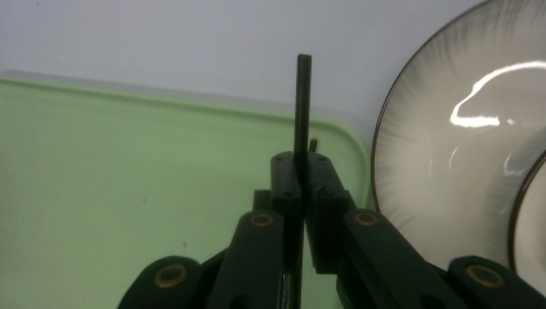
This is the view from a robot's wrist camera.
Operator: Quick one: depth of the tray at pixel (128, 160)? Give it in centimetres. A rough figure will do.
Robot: 23 cm.
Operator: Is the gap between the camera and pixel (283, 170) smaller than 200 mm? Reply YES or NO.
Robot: YES.
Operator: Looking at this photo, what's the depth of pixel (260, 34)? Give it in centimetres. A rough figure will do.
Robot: 20 cm.
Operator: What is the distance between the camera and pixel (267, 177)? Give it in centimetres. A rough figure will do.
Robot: 20 cm.
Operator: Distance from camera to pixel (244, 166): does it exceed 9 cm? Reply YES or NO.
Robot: YES.
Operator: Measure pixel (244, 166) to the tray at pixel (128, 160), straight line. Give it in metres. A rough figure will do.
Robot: 0.10 m.
